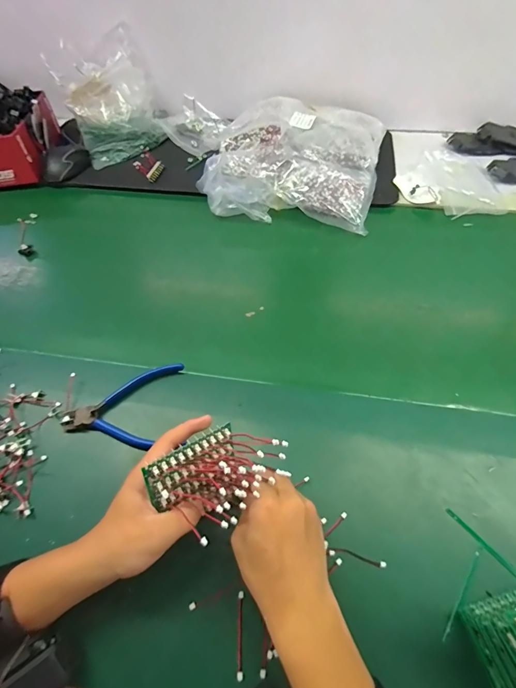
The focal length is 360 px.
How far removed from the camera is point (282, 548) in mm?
274

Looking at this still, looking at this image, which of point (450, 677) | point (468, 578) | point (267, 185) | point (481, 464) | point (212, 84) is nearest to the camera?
point (450, 677)

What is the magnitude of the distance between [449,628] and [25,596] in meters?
0.341

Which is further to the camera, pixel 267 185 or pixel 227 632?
pixel 267 185

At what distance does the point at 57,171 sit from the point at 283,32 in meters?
0.576

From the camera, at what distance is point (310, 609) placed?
0.867 ft

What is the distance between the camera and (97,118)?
73.6 centimetres

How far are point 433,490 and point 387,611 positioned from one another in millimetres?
117

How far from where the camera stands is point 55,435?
0.413 metres

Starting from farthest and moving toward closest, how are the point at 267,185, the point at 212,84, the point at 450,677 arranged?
the point at 212,84
the point at 267,185
the point at 450,677

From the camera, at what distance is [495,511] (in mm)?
348

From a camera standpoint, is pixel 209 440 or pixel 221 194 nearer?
pixel 209 440

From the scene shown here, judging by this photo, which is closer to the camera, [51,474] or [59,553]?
[59,553]

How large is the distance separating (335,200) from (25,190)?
0.620 metres

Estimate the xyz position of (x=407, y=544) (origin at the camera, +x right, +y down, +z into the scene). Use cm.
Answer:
(13.9, 18.6, 33.3)

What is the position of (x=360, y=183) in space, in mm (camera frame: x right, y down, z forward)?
(175, -275, 617)

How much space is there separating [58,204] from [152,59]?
0.411 metres

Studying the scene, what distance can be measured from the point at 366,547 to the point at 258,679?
0.445 feet

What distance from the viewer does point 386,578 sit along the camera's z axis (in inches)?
12.57

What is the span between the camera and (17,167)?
2.300ft

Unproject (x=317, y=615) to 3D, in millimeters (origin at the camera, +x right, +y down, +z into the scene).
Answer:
(44, 199, 264)

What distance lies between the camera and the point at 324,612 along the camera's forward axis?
26.7cm

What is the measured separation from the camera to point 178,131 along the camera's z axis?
0.835 m
